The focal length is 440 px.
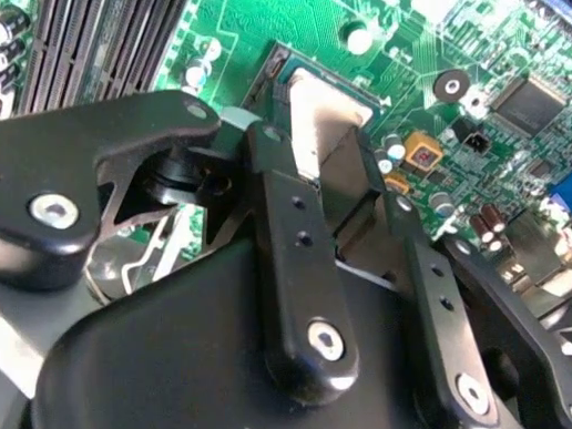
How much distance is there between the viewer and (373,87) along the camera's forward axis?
0.148m

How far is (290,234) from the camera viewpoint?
0.086 m

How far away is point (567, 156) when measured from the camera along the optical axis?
0.166 meters

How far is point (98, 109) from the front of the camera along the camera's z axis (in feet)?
0.299

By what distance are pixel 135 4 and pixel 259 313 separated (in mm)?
100

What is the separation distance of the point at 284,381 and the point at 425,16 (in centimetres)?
11.6

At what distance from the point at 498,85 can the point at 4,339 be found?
0.505 feet

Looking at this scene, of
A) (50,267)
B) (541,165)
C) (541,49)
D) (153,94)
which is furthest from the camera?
(541,165)

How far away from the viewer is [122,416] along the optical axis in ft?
0.174

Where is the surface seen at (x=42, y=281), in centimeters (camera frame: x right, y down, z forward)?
(-3.7, 1.0, 6.7)

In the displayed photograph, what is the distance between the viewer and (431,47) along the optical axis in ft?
0.455

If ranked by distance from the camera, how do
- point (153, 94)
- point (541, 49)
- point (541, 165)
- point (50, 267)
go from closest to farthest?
point (50, 267), point (153, 94), point (541, 49), point (541, 165)

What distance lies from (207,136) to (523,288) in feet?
0.529

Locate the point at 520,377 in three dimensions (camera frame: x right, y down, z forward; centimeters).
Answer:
(5.4, 3.8, 10.2)

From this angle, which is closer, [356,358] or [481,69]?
[356,358]

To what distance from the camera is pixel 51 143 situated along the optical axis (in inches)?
3.05

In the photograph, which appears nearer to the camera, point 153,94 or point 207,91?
point 153,94

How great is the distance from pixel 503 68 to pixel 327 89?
0.193ft

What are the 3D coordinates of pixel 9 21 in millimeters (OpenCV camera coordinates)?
(-80, -56, 124)

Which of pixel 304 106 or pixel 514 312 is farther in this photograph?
pixel 304 106

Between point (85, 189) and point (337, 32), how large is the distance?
9.5cm

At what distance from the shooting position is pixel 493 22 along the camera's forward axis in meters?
0.133

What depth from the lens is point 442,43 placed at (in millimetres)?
138
